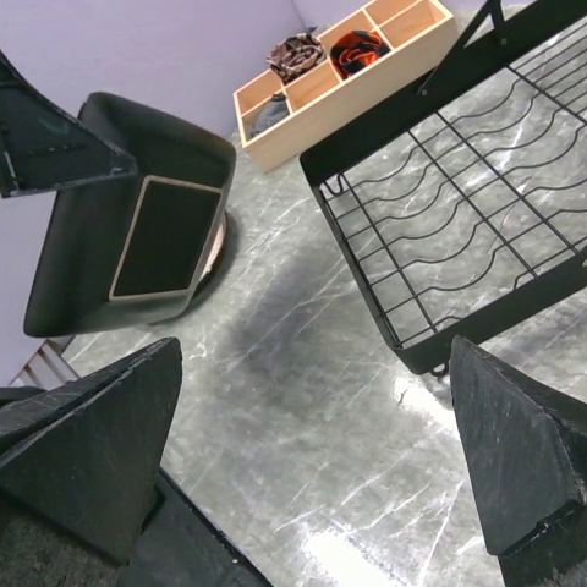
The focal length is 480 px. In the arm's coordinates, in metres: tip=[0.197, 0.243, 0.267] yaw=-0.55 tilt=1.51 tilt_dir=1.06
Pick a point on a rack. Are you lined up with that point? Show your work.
Rack: pixel (544, 159)
Spot straight below the gripper: (503, 509)
Error right in the image ≈ 0.101 m
Error up in the image ≈ 0.301 m
Image right, in the arm's axes = (cos(yaw), sin(yaw)) = (cos(-0.55), sin(-0.55)) = (0.853, -0.523)
Image up, in the arm's axes = (-sin(yaw), cos(yaw)) = (0.523, 0.853)
Move = error right × image right + error up × image up = 0.101 × (0.853, -0.523) + 0.301 × (0.523, 0.853) = (0.244, 0.204) m
New position = tip + move = (0.197, 0.243) + (0.244, 0.204) = (0.441, 0.447) m
Length of the move = √(0.244² + 0.204²) = 0.318 m
Lined up (within 0.02 m)? 0.318 ≥ 0.02, so no
